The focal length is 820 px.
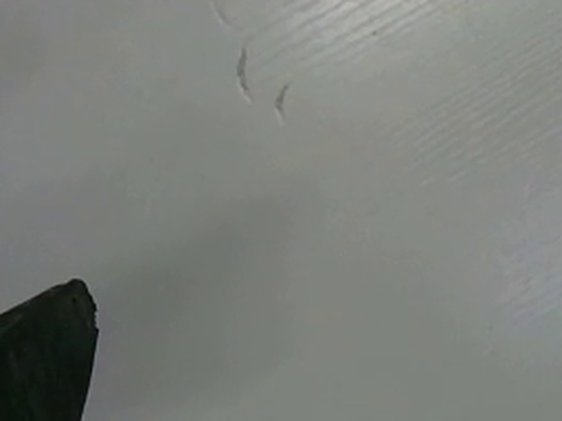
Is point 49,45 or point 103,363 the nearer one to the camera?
point 49,45

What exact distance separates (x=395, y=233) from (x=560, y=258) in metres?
0.070

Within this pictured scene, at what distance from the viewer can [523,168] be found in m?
0.307

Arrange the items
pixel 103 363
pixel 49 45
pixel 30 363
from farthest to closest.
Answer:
pixel 103 363
pixel 49 45
pixel 30 363

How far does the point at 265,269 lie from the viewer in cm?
30.2

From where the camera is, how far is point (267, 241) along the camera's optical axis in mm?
300

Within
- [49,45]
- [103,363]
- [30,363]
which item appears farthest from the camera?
[103,363]

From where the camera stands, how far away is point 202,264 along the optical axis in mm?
299

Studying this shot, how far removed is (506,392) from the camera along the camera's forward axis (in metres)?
0.324

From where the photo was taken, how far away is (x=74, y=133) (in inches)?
11.04

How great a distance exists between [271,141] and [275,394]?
96mm

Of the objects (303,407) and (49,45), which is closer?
(49,45)

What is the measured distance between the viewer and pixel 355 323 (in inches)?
12.20

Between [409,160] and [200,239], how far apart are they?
0.081 meters

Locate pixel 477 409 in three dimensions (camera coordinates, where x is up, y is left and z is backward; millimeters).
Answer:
(-80, -79, -324)

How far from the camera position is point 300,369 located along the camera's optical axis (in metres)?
0.311

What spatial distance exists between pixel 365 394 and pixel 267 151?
0.334ft

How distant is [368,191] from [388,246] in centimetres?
2.3

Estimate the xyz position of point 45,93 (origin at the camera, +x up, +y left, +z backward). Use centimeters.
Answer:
(3.8, 7.5, -27.7)

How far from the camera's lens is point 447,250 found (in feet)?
1.013

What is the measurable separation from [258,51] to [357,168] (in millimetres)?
55

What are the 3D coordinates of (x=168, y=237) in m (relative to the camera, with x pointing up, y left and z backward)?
(-0.010, 0.038, -0.295)
